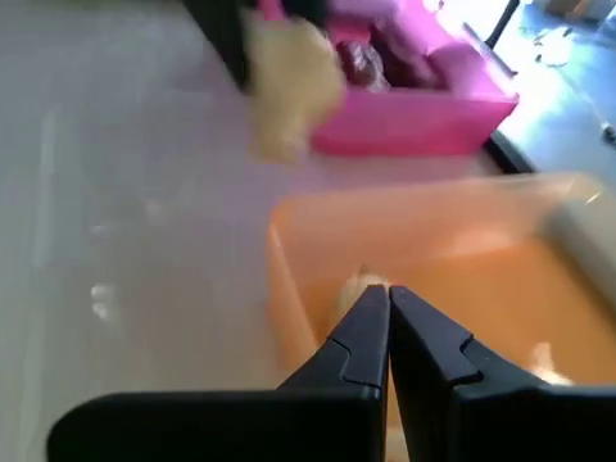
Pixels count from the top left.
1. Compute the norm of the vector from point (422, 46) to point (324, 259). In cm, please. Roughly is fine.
34cm.
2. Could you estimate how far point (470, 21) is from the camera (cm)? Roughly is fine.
317cm.
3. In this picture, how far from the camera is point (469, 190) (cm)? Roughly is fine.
25cm.
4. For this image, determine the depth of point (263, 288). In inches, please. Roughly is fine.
10in.
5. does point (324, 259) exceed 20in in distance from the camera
No.
